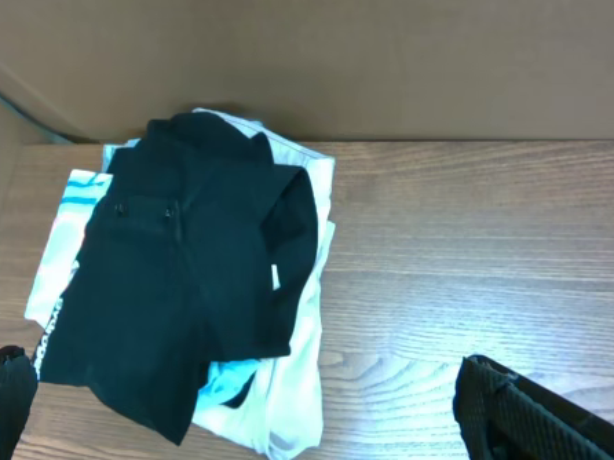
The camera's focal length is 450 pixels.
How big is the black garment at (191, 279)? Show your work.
True size ≈ 25.5 cm
Edge pixels: (137, 420), (246, 137)
Size in the image = √((246 - 137)² + (420 - 137)²) = 303 px
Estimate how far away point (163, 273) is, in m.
0.34
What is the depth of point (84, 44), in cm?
42.6
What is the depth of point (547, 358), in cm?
42.8
